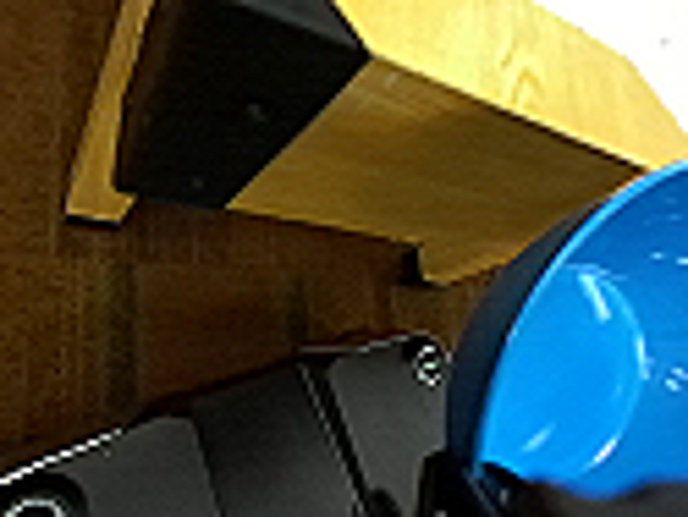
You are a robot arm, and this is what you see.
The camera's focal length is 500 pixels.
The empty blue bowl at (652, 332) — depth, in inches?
7.9 inches, roughly.
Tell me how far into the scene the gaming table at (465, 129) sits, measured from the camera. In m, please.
The depth is 0.417 meters.
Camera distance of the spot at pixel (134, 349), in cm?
It's roughly 82.9 centimeters from the lens.
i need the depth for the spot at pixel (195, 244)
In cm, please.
About 92.2 centimeters.
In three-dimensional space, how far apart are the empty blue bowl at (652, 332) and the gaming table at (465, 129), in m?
Around 0.260 meters.
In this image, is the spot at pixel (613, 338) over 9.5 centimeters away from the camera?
Yes
